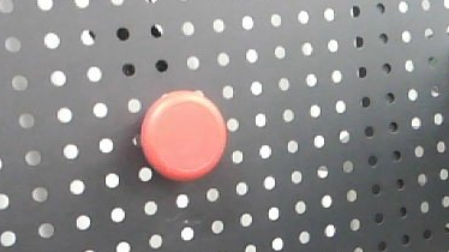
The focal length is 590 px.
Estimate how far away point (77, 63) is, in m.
0.256
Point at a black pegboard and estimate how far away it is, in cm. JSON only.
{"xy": [6, 40], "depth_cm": 24.5}
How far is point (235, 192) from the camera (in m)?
0.288
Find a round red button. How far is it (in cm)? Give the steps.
Pixel: (183, 126)
Edges: (183, 91), (183, 180)
Size in the image = 180 - 91 = 89 px
True size ≈ 3.9 cm
Distance from the camera = focal length * true size / size in the image = 590 * 3.9 / 89 = 25.9 cm
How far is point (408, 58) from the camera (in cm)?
32.6
